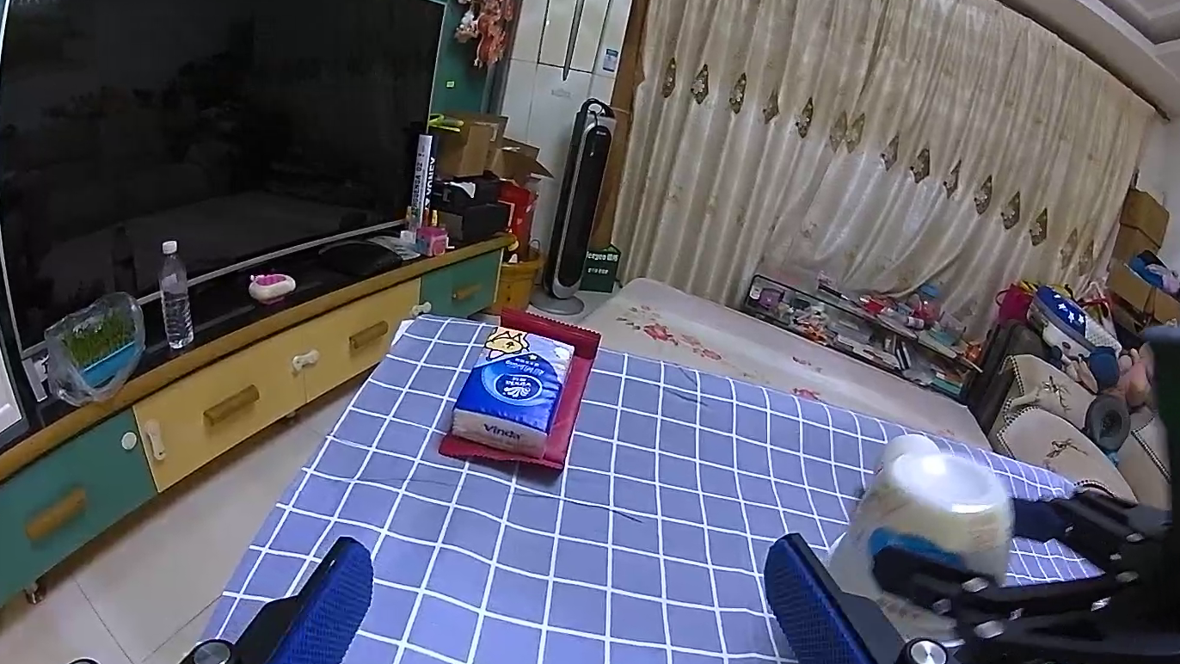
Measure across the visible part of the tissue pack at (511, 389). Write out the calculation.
True size ≈ 5.0 cm
Edges: (469, 376), (557, 403)
Apparent size = √((557 − 469)² + (403 − 376)²) = 92 px
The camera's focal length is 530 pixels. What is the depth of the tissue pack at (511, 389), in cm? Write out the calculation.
Depth = focal length × true size / apparent size = 530 × 5.0 / 92 = 28.8 cm
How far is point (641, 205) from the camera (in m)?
2.60
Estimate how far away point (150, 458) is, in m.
0.87
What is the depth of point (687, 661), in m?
0.19
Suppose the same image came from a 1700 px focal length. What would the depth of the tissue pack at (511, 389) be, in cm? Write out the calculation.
Depth = focal length × true size / apparent size = 1700 × 5.0 / 92 = 92.4 cm
